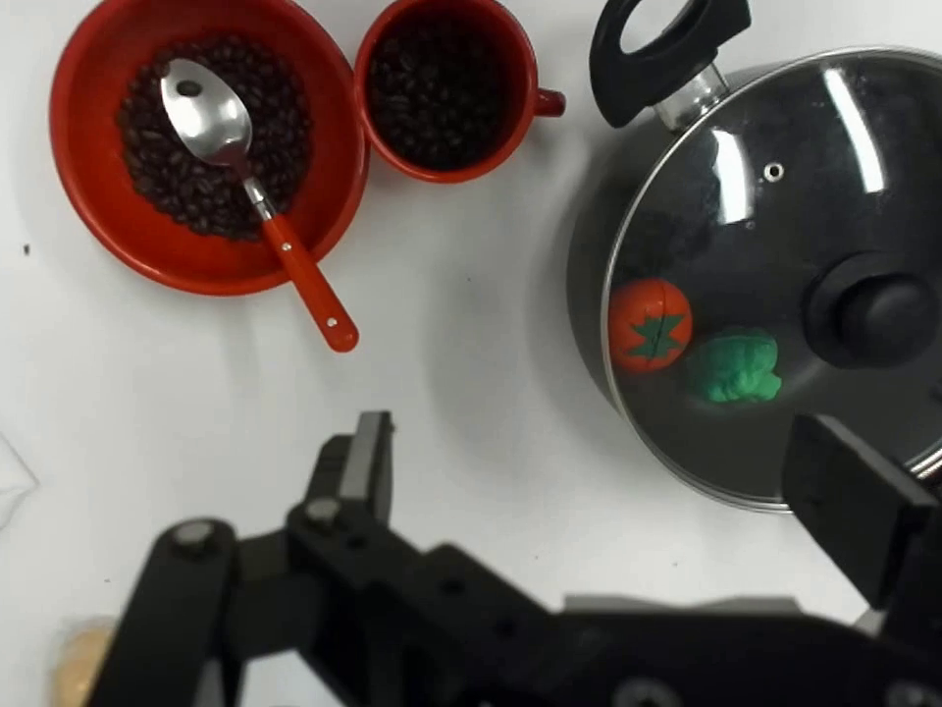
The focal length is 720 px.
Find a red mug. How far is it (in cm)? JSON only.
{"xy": [548, 104], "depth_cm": 38.9}
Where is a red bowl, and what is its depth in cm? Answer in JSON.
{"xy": [198, 263], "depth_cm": 40.8}
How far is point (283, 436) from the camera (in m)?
0.484
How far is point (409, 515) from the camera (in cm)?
51.1
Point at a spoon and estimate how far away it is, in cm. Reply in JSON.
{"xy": [207, 111], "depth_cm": 39.2}
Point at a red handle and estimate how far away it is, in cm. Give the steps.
Position in the image: (303, 271)
Edges: (272, 218), (351, 350)
Size in the image = sqrt((351 - 272)**2 + (350 - 218)**2) = 154 px
Physical size ~ 8.5 cm
Distance from the camera = focal length * physical size / size in the image = 720 * 8.5 / 154 = 39.7 cm
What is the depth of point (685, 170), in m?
0.370
